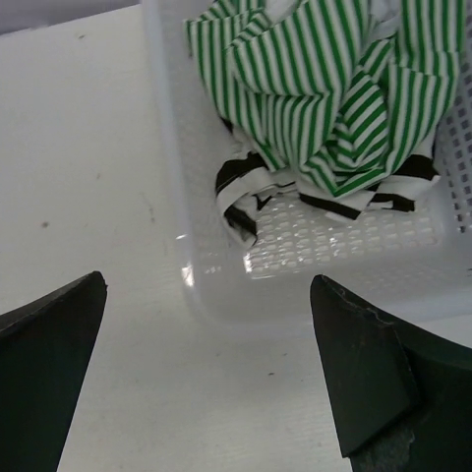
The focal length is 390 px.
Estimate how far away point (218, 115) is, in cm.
36.4
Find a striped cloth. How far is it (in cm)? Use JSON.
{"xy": [336, 105], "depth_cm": 25.7}
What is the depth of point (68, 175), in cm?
39.5
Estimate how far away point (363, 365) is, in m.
0.095
